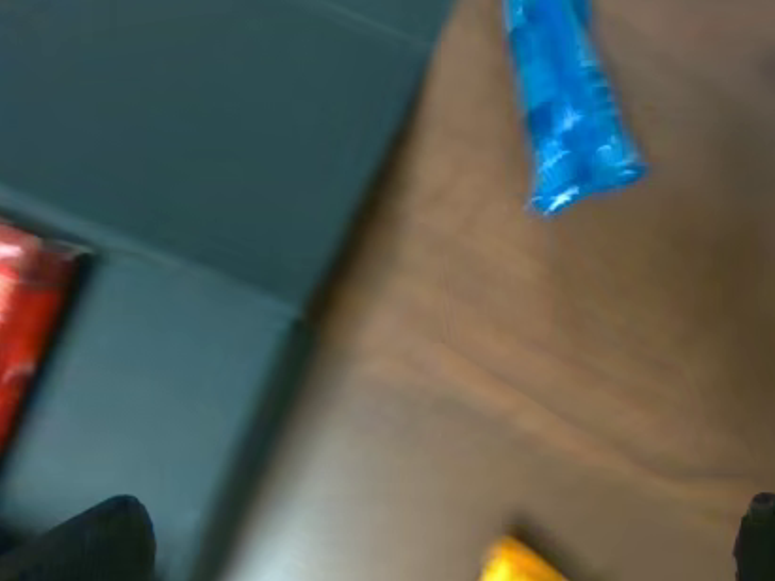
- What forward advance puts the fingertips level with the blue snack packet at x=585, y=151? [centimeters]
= 24.2
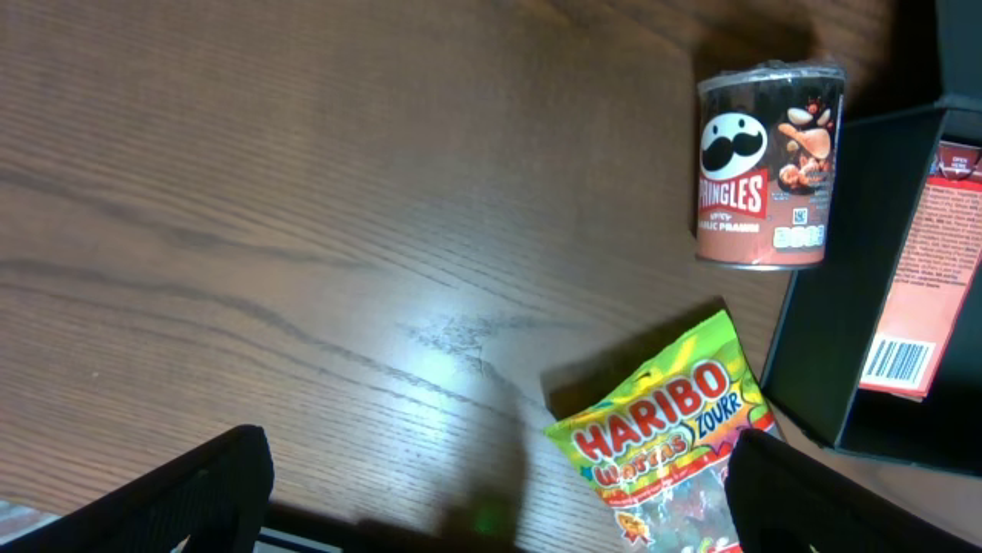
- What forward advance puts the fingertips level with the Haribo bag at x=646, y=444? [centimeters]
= 17.3
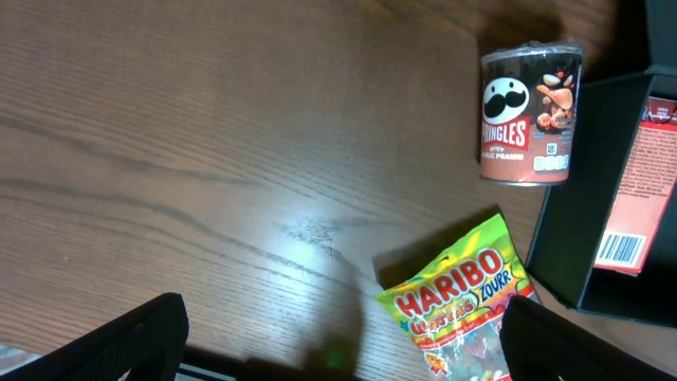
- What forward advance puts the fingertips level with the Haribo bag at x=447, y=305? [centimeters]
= 17.3
